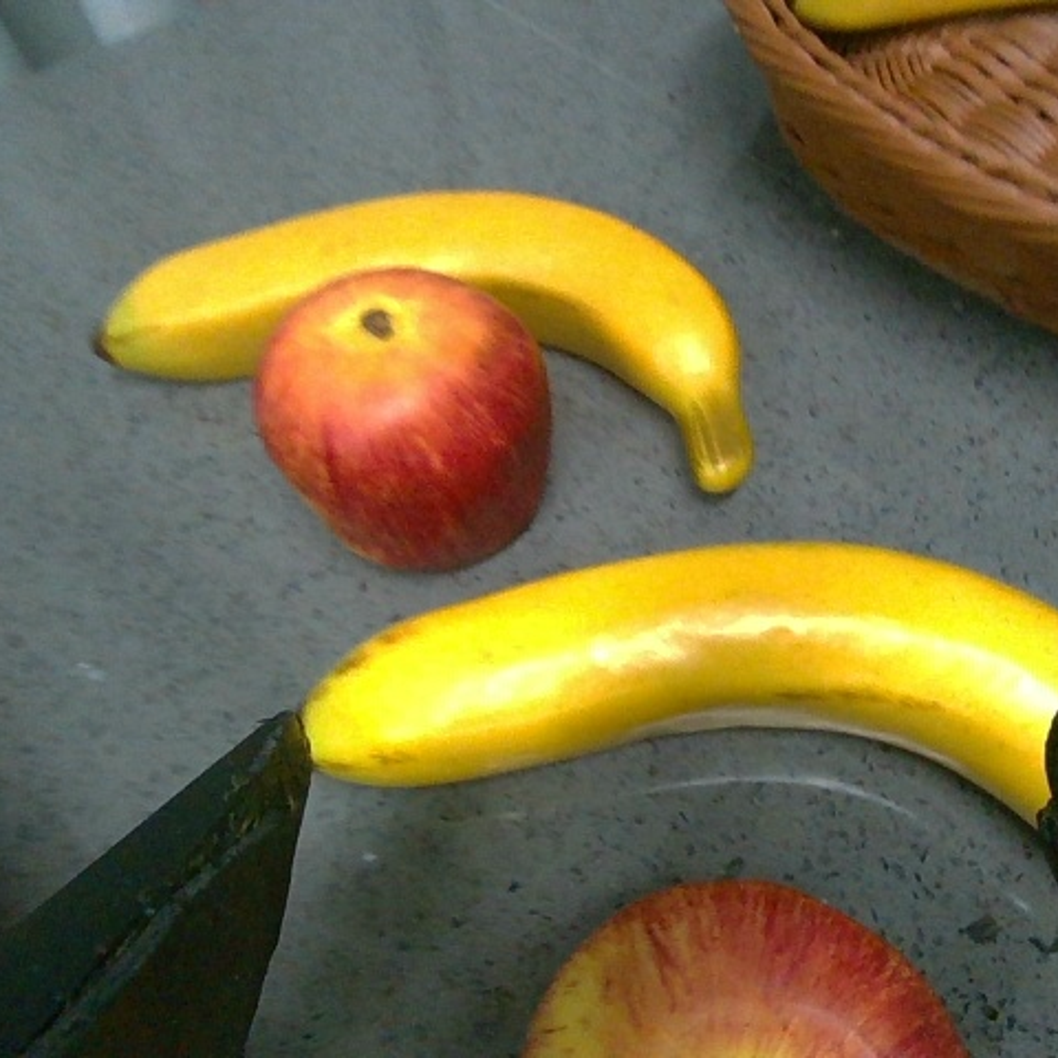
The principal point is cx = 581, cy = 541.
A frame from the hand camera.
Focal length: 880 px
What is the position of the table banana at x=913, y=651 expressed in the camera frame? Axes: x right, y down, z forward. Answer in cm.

(6.7, 2.2, 17.7)

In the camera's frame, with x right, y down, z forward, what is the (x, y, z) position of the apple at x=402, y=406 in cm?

(-3.8, -2.9, 18.6)

